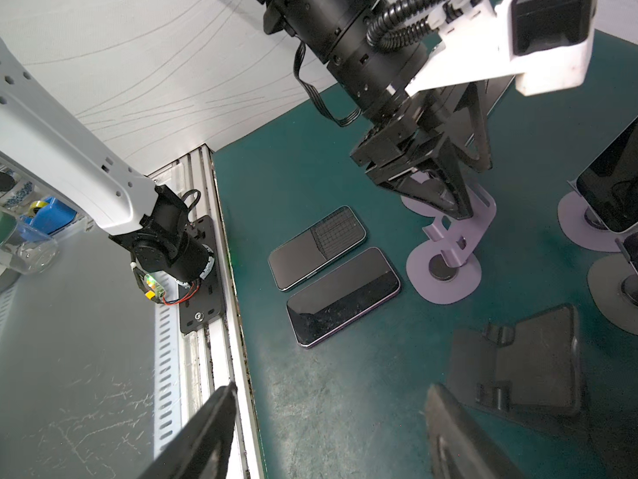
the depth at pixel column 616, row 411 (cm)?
Roughly 24.6cm.
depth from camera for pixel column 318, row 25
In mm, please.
Roughly 190mm.
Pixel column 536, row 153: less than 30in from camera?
Yes.
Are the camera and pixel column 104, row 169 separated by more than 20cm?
Yes.
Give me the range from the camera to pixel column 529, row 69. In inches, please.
Roughly 5.8in.
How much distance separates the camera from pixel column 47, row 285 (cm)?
Roughly 60.9cm.
